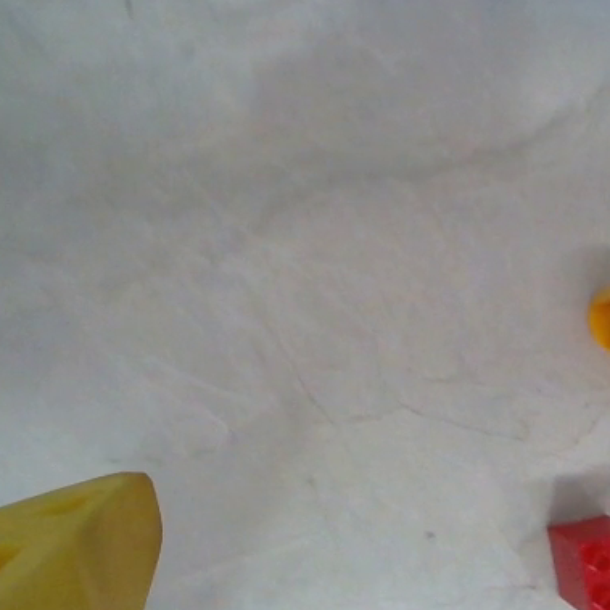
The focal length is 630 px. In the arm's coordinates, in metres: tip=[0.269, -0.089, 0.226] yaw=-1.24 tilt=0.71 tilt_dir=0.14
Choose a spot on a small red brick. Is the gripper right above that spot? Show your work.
Small red brick: pixel (605, 567)
Where the gripper would land: (327, 448)
Gap right in the image: about 0.114 m
Gap up in the image: about -0.049 m
Image right, in the arm's axes = (cos(yaw), sin(yaw)) = (cos(-1.24), sin(-1.24)) = (0.325, -0.946)
Image up, in the arm's axes = (-sin(yaw), cos(yaw)) = (0.946, 0.325)
Move = gap right * image right + gap up * image up = 0.114 * (0.325, -0.946) + (-0.049) * (0.946, 0.325) = (-0.009, -0.124) m
Target = tip + move = (0.269, -0.089) + (-0.009, -0.124) = (0.260, -0.213) m
Length of the move = sqrt((-0.009)^2 + (-0.124)^2) = 0.124 m
Lined up (within 0.02 m)? 0.124 >= 0.02, so no
